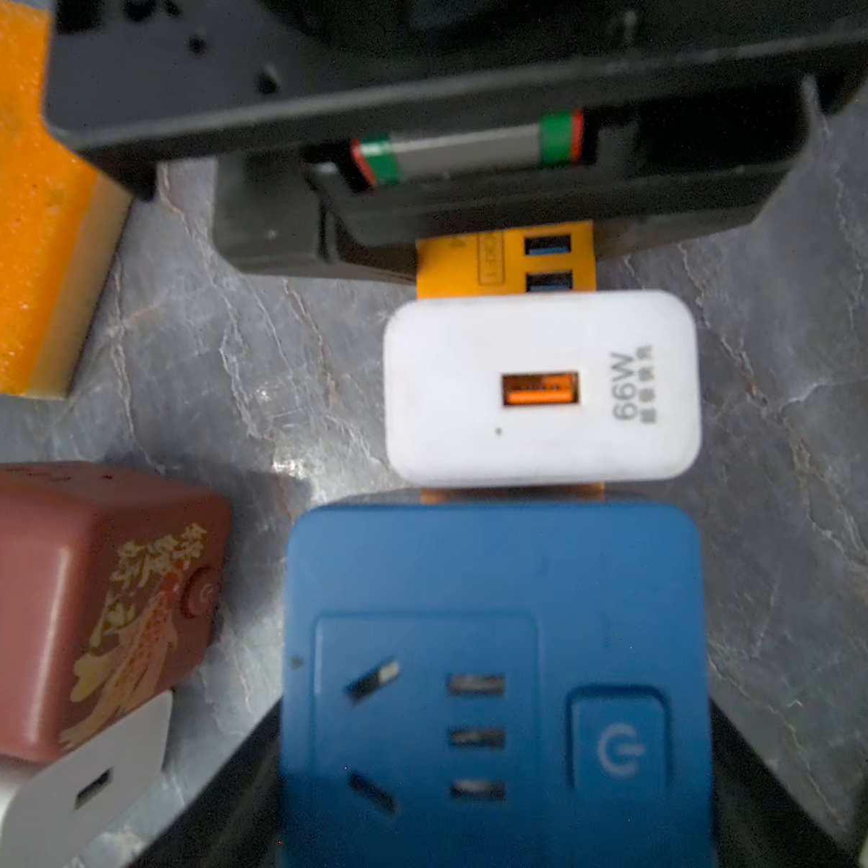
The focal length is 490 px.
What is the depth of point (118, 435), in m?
0.167
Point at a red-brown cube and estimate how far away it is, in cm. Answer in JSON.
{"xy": [31, 610], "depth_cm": 11.0}
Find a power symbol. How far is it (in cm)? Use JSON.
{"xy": [615, 743], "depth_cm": 6.2}
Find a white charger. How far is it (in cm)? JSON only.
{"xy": [542, 387], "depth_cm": 7.8}
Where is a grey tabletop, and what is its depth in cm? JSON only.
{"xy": [841, 377], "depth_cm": 14.8}
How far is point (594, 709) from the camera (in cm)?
6.3
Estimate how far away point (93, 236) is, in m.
0.162
